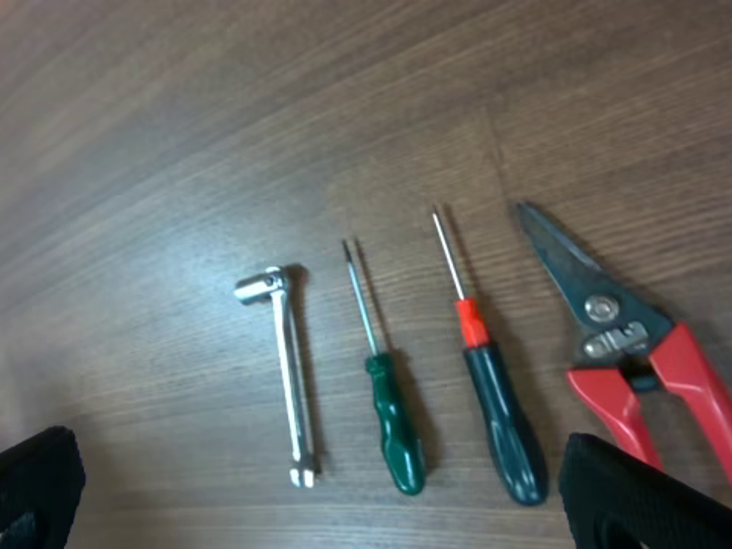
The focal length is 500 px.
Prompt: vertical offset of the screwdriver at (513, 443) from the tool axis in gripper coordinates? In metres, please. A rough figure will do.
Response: Down by 0.09 m.

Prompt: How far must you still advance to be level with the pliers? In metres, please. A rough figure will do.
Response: 0.10 m.

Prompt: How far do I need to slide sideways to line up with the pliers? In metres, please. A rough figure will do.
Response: Right by 0.13 m.

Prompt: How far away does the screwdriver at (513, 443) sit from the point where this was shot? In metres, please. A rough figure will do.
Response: 0.22 m.

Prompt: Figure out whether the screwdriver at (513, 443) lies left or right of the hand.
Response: Right.

